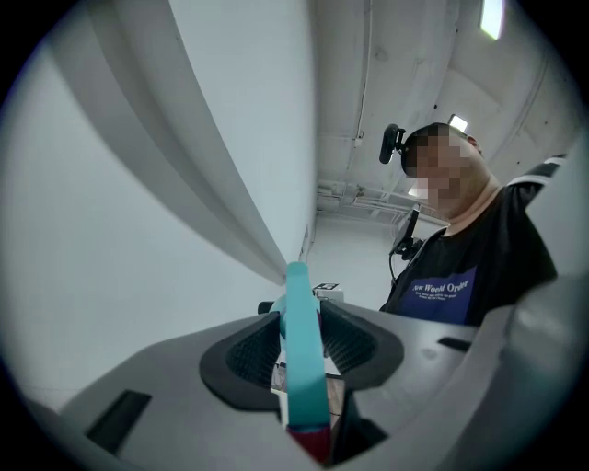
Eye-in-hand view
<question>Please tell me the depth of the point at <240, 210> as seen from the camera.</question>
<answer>52 cm</answer>
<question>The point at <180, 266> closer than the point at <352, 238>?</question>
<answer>Yes</answer>
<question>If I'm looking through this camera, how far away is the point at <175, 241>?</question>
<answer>33 cm</answer>
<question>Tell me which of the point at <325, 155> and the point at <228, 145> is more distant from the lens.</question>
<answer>The point at <325, 155></answer>
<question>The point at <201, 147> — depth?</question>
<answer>27 cm</answer>
